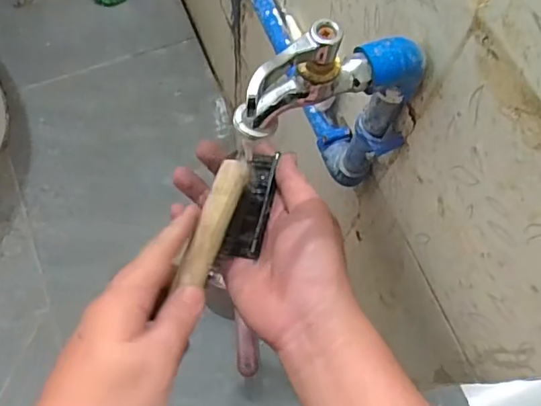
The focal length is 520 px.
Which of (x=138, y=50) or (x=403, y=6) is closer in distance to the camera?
(x=403, y=6)

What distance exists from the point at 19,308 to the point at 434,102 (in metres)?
0.74

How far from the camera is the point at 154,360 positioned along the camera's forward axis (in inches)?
12.25

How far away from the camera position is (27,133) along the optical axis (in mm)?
918

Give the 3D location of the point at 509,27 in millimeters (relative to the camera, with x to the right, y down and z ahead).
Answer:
(109, -80, 239)

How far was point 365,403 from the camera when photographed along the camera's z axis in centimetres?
31.6

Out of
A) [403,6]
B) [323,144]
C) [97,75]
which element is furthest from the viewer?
[97,75]

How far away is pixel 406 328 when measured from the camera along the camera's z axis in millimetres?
490

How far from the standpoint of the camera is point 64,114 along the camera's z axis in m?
0.94

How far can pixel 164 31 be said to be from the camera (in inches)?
39.85

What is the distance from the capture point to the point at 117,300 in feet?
1.06

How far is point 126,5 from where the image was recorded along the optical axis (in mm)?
1030

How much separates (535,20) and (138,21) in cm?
91.9

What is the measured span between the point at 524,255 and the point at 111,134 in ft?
2.58

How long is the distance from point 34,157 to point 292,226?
69.3cm

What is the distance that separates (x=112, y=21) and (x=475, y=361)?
91.0 cm

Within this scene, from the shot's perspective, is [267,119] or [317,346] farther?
[317,346]

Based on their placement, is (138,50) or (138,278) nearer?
(138,278)

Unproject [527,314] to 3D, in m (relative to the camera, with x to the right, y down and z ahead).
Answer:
(0.148, 0.065, 0.302)

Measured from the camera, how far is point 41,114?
3.059 feet

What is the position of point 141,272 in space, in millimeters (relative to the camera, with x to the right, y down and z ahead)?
(-82, 45, 336)

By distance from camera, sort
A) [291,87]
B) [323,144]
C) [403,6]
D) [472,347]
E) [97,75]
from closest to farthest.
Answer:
[291,87], [403,6], [472,347], [323,144], [97,75]
